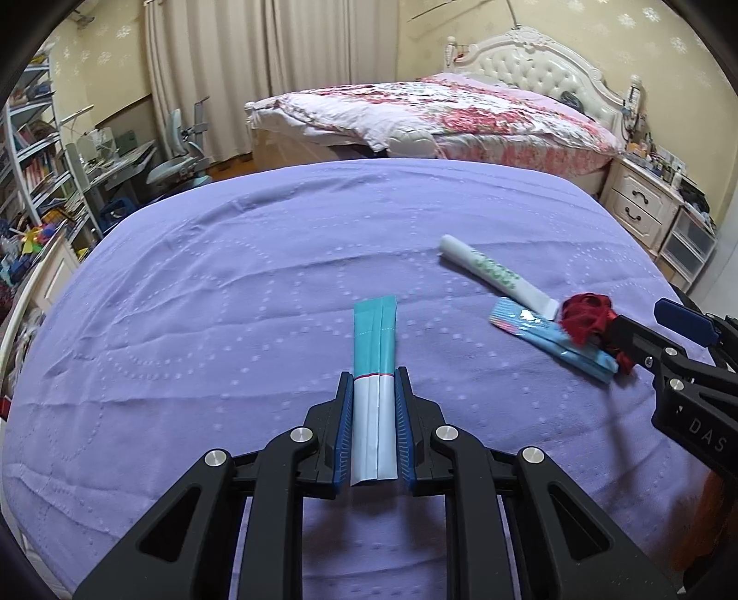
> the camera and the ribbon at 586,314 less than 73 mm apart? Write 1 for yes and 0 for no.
0
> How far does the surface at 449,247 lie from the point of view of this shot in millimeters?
191
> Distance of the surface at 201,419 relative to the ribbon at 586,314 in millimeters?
221
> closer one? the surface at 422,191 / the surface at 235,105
surface at 422,191
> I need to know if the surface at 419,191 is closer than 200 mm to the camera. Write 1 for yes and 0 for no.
0
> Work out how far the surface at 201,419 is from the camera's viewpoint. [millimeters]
121
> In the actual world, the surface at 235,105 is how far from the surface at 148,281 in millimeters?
2657
